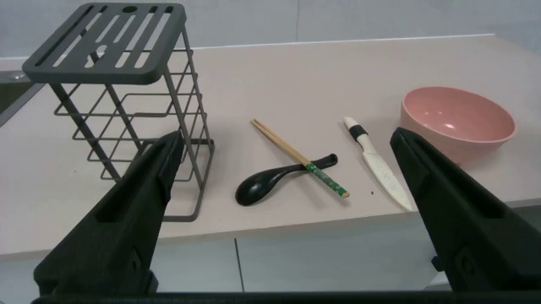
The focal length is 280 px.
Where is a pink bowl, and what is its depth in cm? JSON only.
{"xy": [456, 118], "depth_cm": 44.9}
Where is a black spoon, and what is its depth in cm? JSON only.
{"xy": [276, 180], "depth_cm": 36.4}
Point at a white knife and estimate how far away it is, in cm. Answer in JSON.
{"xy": [377, 162], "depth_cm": 40.5}
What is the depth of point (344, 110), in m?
0.527
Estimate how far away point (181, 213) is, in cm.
34.6
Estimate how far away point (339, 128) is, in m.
0.482
